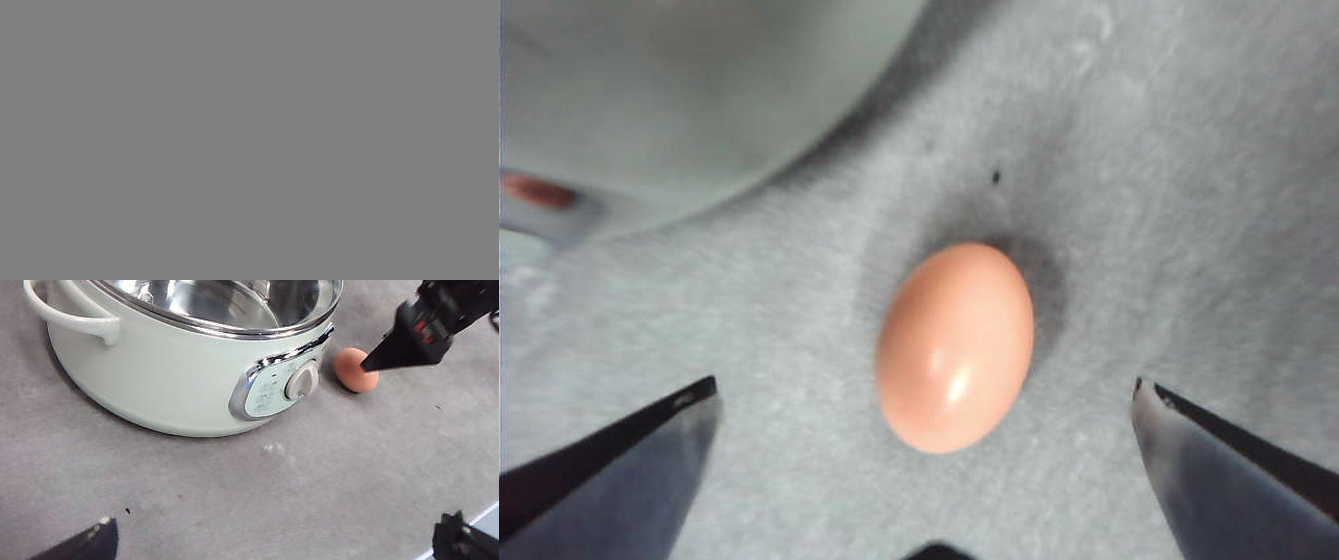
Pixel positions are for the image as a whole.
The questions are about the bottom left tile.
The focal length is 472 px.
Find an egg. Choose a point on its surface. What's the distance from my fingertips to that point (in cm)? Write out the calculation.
Where the fingertips would meet: pixel (278, 532), depth: about 13.3 cm
Egg: pixel (354, 370), depth: about 52.9 cm
Forward = object depth - fingertip depth = 52.9 - 13.3 = 39.6 cm
Right of the fingertips: about 8.5 cm
Down from the fingertips: about -10.0 cm
Straight-line distance = sqrt(forward^2 + right^2 + down^2) = sqrt(39.6^2 + 8.5^2 + (-10.0)^2) = 41.7 cm
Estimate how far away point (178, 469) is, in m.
0.410
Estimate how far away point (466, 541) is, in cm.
11.5
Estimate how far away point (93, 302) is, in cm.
32.7
